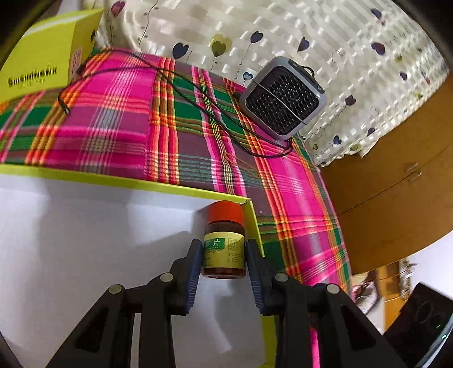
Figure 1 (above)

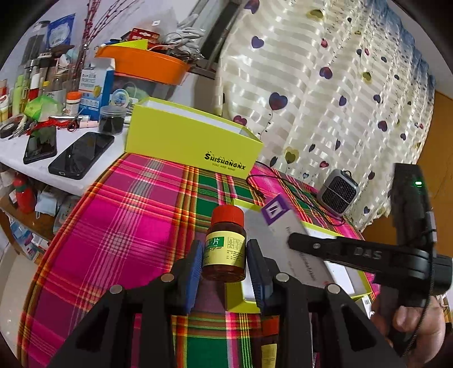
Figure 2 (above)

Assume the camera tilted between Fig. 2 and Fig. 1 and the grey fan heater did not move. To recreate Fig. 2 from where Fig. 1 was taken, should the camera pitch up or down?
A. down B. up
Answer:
B
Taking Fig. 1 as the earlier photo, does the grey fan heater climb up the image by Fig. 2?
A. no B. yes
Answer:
A
